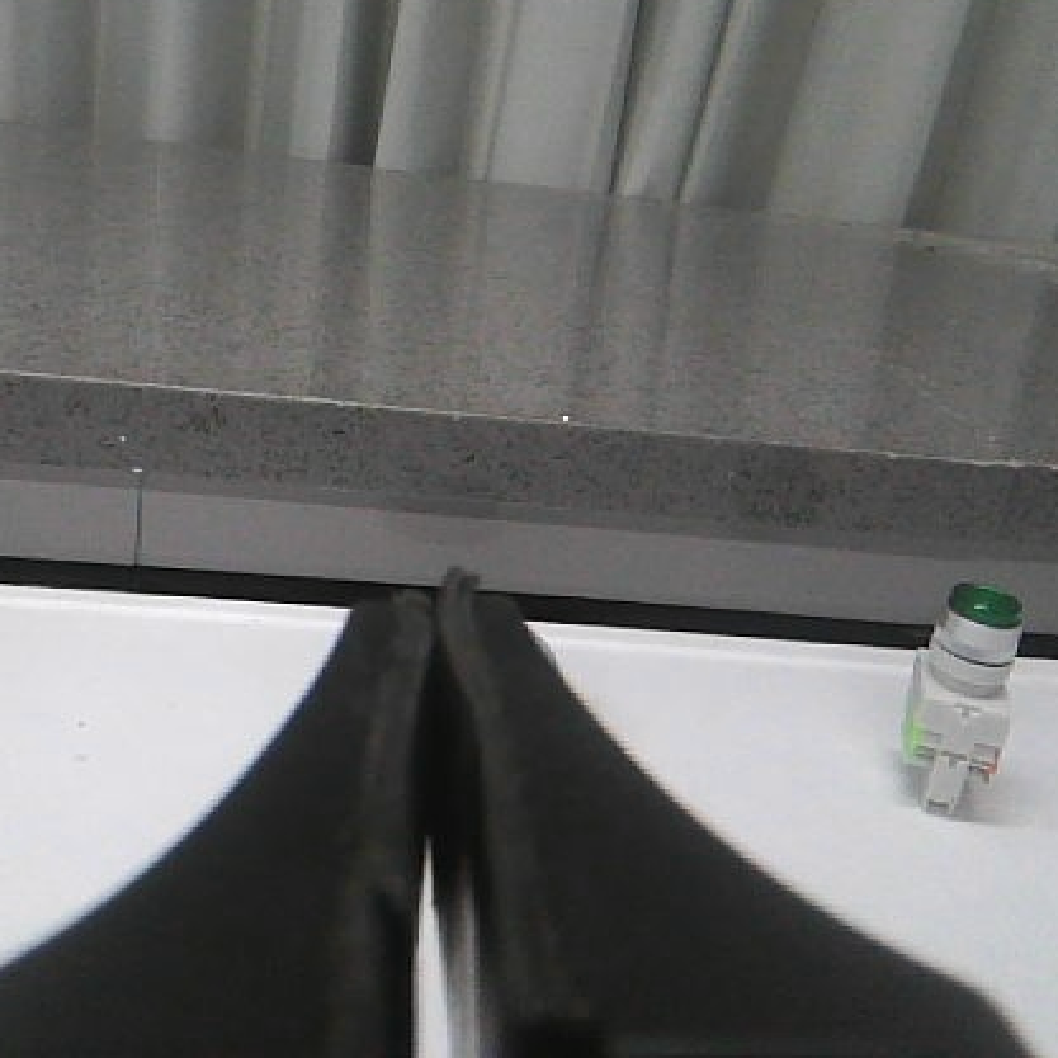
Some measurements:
longest dimension the green-capped grey push-button switch located at (962, 696)
a) 8 centimetres
b) 14 centimetres
c) 24 centimetres
Answer: a)
